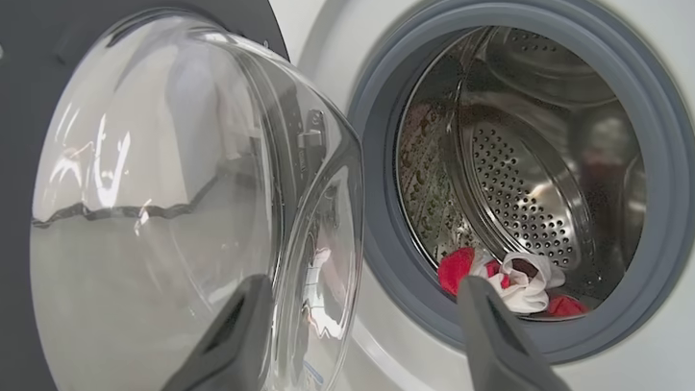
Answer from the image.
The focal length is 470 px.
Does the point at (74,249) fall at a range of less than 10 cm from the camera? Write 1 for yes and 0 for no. 0
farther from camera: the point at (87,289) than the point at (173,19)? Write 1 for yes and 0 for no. 0
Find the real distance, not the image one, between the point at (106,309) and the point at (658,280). 35.2 cm.
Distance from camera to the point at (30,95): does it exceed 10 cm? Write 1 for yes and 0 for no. 1
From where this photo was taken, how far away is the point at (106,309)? 22.6 cm.
